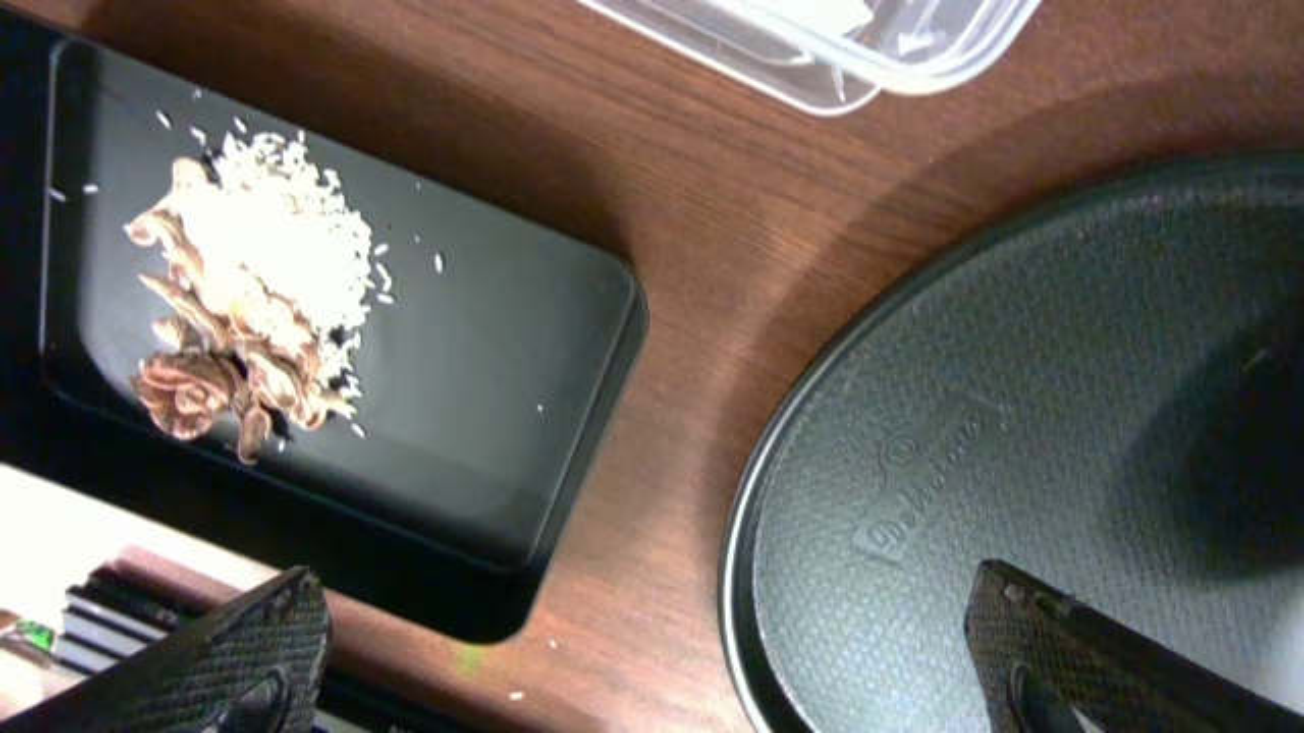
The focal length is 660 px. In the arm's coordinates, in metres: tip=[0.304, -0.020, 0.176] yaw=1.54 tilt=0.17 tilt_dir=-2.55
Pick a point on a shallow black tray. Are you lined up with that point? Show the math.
Shallow black tray: pixel (418, 510)
Spot straight below the gripper: (696, 309)
Gap right in the picture ≈ -0.129 m
Gap up in the picture ≈ -0.103 m
Picture right, in the arm's axes = (cos(yaw), sin(yaw)) = (cos(1.54), sin(1.54)) = (0.031, 1.000)
Picture up, in the arm's axes = (-sin(yaw), cos(yaw)) = (-1.000, 0.031)
Move = gap right × picture right + gap up × picture up = -0.129 × (0.031, 1.000) + (-0.103) × (-1.000, 0.031) = (0.099, -0.132) m
Goal = tip + move = (0.304, -0.020) + (0.099, -0.132) = (0.403, -0.152) m
Length of the move = √(0.099² + (-0.132)²) = 0.165 m
Lined up (within 0.02 m)? 0.165 ≥ 0.02, so no
